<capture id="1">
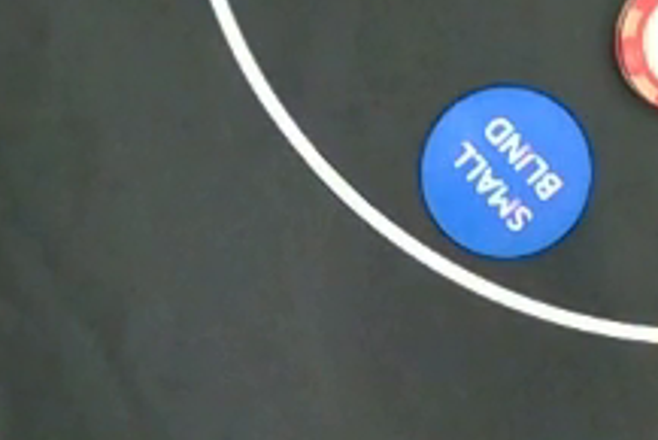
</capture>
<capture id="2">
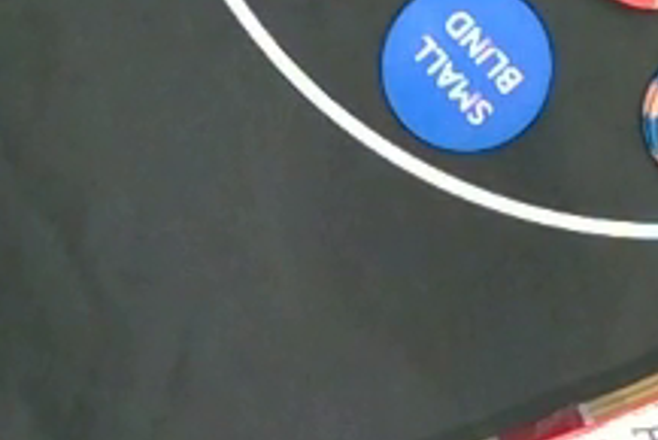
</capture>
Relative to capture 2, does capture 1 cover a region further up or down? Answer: Up
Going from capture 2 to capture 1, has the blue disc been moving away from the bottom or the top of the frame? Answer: The top
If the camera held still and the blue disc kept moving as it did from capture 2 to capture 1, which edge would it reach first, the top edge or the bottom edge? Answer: The bottom edge
